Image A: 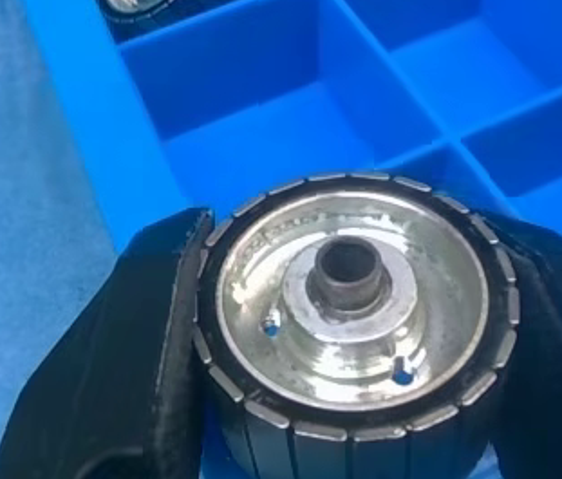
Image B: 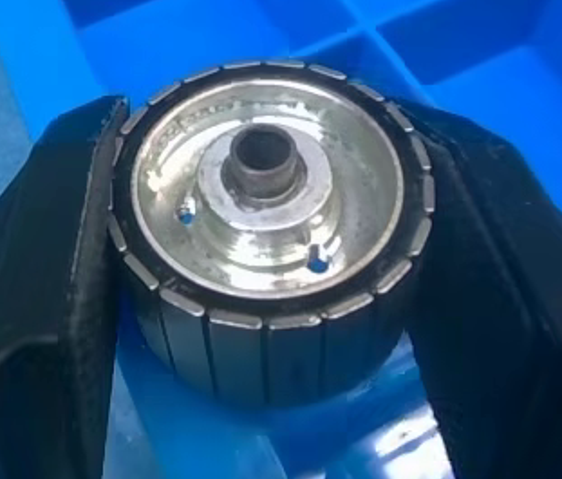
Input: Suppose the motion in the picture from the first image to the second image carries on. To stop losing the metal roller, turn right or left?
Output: left
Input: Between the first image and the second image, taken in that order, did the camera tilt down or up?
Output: down
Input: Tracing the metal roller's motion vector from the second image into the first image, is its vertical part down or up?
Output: down
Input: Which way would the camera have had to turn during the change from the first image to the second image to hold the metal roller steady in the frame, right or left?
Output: left
